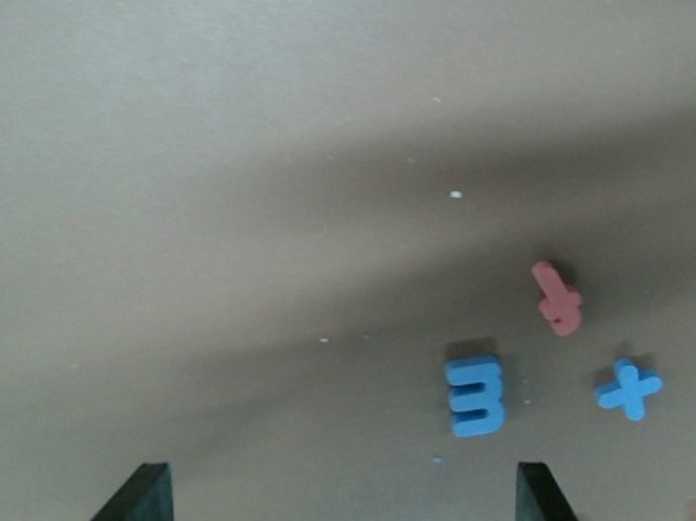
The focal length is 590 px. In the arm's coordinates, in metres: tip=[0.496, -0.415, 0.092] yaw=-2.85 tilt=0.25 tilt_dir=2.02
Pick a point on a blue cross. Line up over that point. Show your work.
Blue cross: at (634, 383)
Spot straight below the gripper: (349, 324)
Error right in the image ~ 0.128 m
Error up in the image ~ -0.032 m
Image right, in the arm's axes = (cos(yaw), sin(yaw)) = (cos(-2.85), sin(-2.85)) = (-0.958, -0.287)
Image up, in the arm's axes = (-sin(yaw), cos(yaw)) = (0.287, -0.958)
Move = error right * image right + error up * image up = 0.128 * (-0.958, -0.287) + (-0.032) * (0.287, -0.958) = (-0.132, -0.006) m
Goal = tip + move = (0.496, -0.415) + (-0.132, -0.006) = (0.364, -0.421) m
Distance to move = sqrt((-0.132)**2 + (-0.006)**2) = 0.132 m
Lined up already (within 0.02 m)? 0.132 >= 0.02, so no
